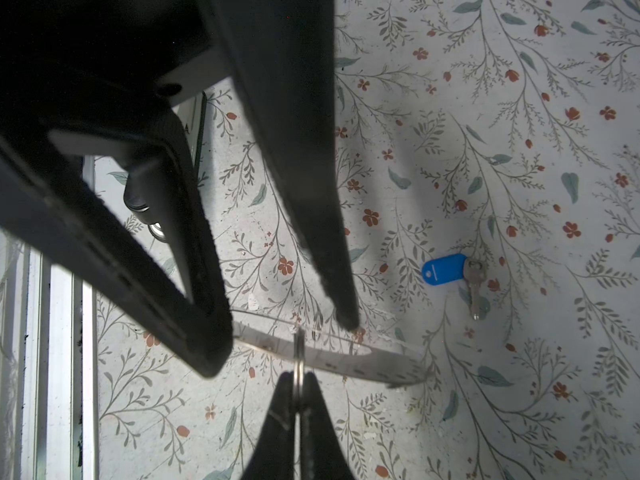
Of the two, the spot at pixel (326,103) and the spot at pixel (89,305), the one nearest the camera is the spot at pixel (326,103).
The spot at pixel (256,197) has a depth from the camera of 26.8cm.
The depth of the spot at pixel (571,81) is 32.7cm.
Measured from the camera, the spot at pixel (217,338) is 7.1cm away.
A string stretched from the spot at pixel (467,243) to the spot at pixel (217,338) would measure 27.0cm.
